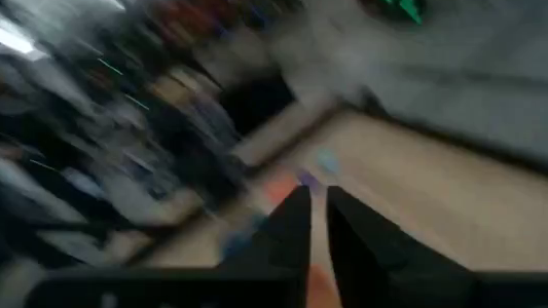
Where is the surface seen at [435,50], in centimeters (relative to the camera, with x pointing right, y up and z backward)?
(127.1, 81.3, -253.9)

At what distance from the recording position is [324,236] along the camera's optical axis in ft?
1.707

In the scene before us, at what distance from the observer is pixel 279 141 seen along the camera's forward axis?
0.807 meters

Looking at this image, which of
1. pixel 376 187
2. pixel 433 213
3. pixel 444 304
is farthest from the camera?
pixel 376 187

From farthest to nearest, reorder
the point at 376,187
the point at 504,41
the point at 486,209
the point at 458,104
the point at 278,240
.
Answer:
the point at 504,41 → the point at 458,104 → the point at 376,187 → the point at 486,209 → the point at 278,240

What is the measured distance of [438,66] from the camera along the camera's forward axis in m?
2.344

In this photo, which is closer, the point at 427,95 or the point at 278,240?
the point at 278,240

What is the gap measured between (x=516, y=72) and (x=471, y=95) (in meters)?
0.277

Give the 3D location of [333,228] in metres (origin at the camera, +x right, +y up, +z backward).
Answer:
(0.018, -0.022, -0.097)

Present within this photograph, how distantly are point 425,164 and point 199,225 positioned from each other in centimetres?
47.3

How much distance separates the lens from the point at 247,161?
805 mm

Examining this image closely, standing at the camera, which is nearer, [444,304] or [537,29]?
[444,304]

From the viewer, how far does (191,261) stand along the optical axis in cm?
64.4

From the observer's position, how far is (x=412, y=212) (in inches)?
17.85

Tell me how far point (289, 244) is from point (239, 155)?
788 mm

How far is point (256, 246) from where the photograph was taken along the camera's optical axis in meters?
0.068

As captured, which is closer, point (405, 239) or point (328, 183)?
point (405, 239)

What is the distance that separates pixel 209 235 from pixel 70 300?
2.205ft

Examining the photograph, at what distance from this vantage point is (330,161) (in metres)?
0.666

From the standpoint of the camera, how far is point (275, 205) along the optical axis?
643mm

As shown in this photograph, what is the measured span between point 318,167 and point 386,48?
2.592 m

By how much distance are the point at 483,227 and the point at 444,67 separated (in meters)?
2.300

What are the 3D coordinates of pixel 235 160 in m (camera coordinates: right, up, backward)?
(-0.094, -0.016, -0.831)
